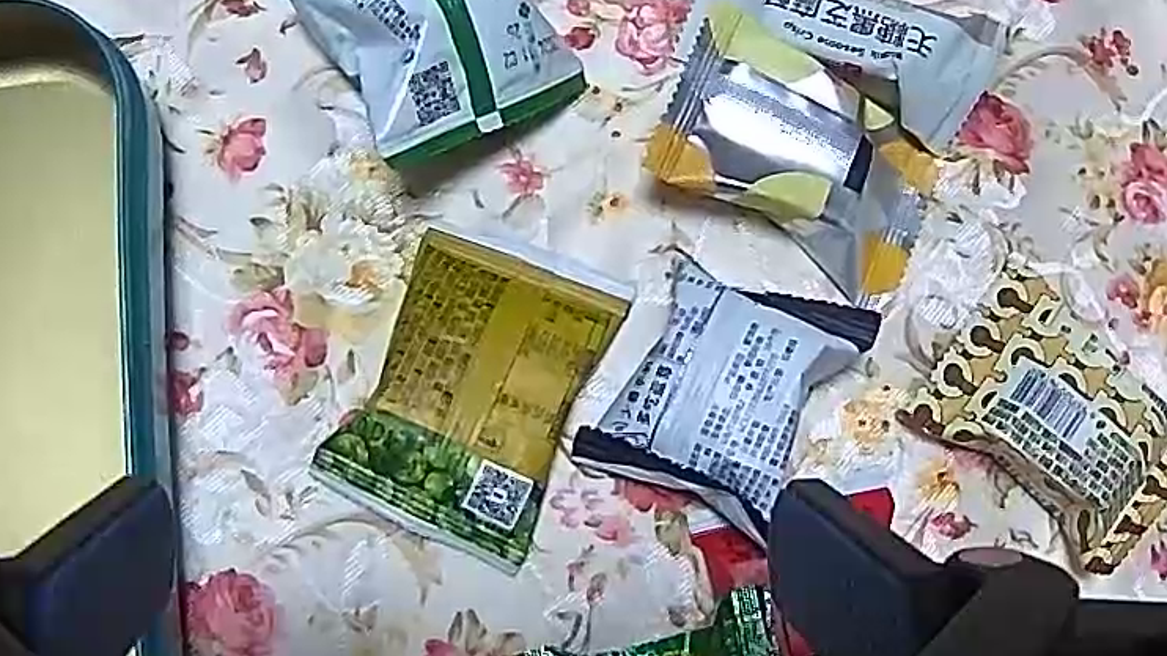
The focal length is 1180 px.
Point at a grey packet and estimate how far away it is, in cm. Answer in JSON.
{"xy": [730, 383], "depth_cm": 24.4}
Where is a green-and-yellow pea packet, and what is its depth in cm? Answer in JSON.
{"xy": [478, 390], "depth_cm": 25.6}
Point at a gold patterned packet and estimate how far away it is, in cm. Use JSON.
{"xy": [1060, 422], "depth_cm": 24.1}
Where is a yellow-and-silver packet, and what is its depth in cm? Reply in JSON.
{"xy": [817, 123], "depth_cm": 26.9}
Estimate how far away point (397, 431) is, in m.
0.253
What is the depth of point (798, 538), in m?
0.127
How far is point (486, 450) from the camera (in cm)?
25.2
